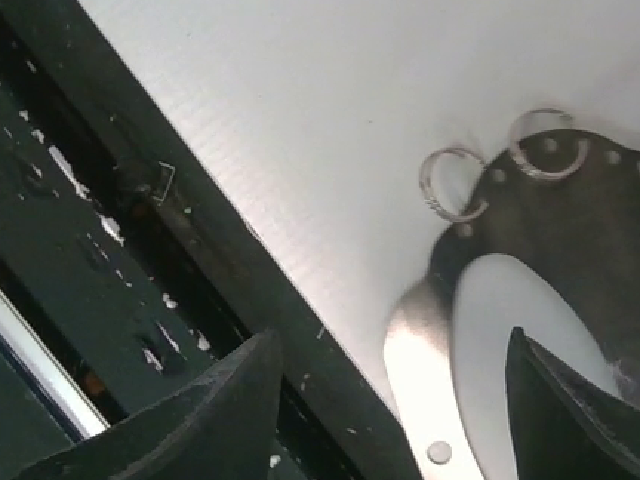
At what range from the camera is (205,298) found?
22.5 cm

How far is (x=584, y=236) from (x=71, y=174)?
167 millimetres

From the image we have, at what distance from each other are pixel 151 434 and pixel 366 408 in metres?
0.14

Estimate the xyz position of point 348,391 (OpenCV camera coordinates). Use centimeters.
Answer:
(1.0, 5.2, 21.7)

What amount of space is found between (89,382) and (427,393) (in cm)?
11.7

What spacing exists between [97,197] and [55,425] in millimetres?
81

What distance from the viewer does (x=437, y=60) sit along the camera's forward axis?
0.20m

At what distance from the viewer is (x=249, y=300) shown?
0.22 meters

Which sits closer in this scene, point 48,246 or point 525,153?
point 525,153

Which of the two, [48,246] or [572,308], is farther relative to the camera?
[48,246]

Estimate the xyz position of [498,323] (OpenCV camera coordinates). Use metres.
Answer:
(0.058, 0.027, 0.200)

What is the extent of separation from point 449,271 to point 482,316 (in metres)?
0.02

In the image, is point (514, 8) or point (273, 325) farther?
point (273, 325)

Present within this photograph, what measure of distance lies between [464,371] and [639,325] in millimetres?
57

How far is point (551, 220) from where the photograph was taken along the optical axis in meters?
0.19

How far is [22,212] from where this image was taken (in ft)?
0.75

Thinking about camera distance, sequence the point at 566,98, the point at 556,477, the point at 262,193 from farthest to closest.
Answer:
the point at 262,193 → the point at 566,98 → the point at 556,477

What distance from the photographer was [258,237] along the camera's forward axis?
214 millimetres

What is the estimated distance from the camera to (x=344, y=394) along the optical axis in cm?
21.7

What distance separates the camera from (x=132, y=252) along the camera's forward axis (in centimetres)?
22.2

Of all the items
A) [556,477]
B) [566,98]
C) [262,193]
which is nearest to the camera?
[556,477]

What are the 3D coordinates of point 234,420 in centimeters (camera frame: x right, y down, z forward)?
(-1.4, 3.0, 10.7)

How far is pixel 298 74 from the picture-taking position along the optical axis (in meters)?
0.21
